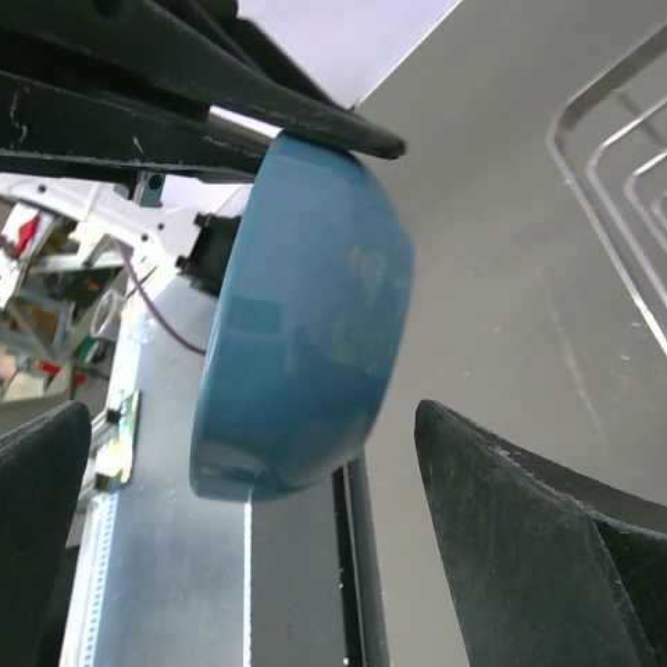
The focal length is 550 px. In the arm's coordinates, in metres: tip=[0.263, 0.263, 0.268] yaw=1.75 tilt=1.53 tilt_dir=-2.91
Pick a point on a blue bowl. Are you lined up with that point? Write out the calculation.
Blue bowl: pixel (318, 277)
Going straight down, the gripper lands at: (635, 561)
Error right in the picture ≈ 0.040 m (as if seen from straight overhead; perspective puts the point's pixel left of the landing spot)
Error up in the picture ≈ 0.013 m
Picture right, in the arm's axes = (cos(yaw), sin(yaw)) = (cos(1.75), sin(1.75)) = (-0.178, 0.984)
Picture up, in the arm's axes = (-sin(yaw), cos(yaw)) = (-0.984, -0.178)
Move = error right × picture right + error up × picture up = 0.040 × (-0.178, 0.984) + 0.013 × (-0.984, -0.178) = (-0.020, 0.037) m
Target = tip + move = (0.263, 0.263) + (-0.020, 0.037) = (0.243, 0.300) m
Distance to move = √((-0.020)² + 0.037²) = 0.042 m
Lined up (within 0.02 m)? 0.042 ≥ 0.02, so no
